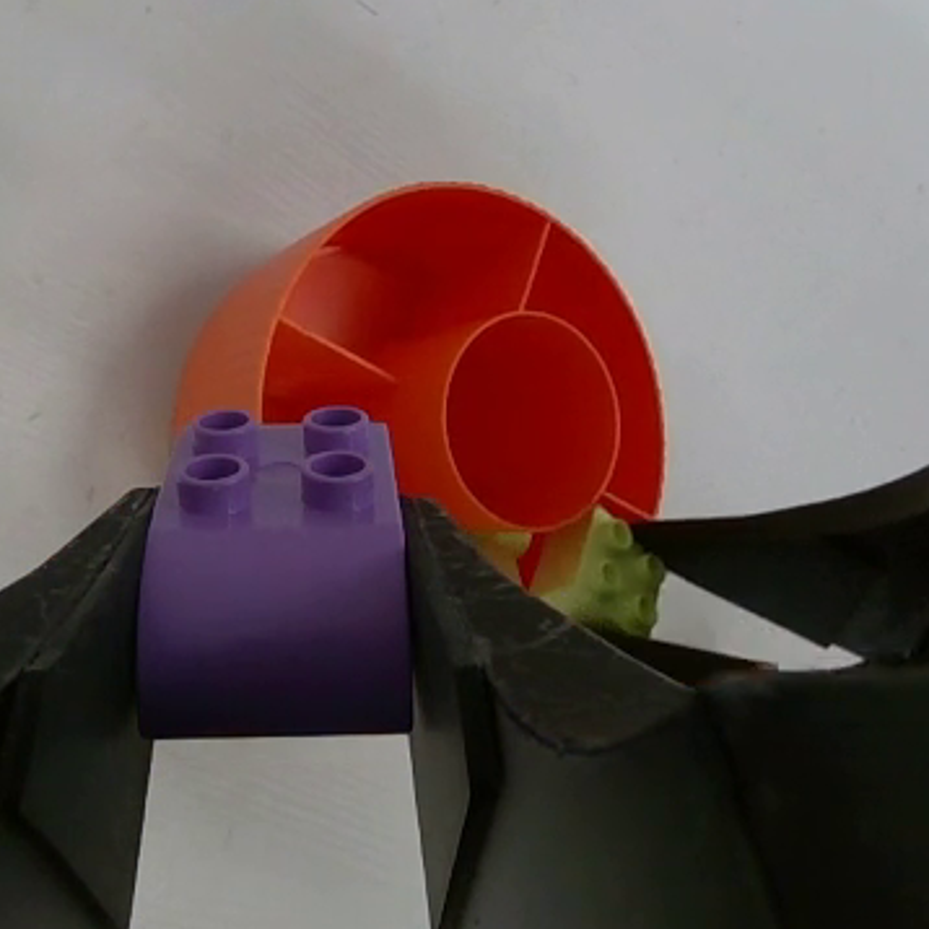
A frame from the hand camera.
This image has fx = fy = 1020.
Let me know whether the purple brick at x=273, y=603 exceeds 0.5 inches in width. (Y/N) Y
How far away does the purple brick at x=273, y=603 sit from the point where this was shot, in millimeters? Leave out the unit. 118
